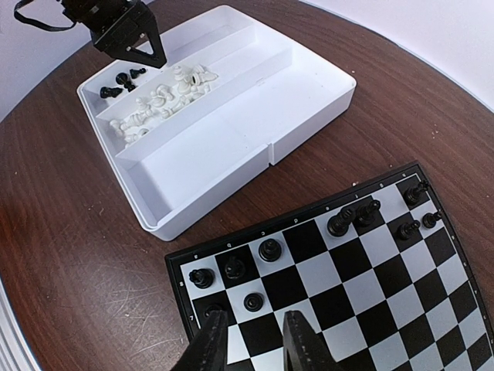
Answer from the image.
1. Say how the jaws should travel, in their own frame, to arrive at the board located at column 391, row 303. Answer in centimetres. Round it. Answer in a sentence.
The TCP reaches the board located at column 391, row 303 after a tool-frame translation of 12 centimetres right, 9 centimetres down and 7 centimetres forward.
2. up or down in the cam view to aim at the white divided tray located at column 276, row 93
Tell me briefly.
Looks like up.
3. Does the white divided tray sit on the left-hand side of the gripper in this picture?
no
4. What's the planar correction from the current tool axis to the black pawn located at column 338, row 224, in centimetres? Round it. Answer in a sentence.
The gripper should go 7 centimetres right and 3 centimetres down.
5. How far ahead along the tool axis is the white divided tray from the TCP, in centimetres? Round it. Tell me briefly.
Looks like 27 centimetres.
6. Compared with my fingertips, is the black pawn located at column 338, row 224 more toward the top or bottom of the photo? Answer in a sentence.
The black pawn located at column 338, row 224 is nearer the top of the photo than the fingertips.
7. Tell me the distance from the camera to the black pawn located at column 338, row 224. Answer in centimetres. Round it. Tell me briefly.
Close to 21 centimetres.
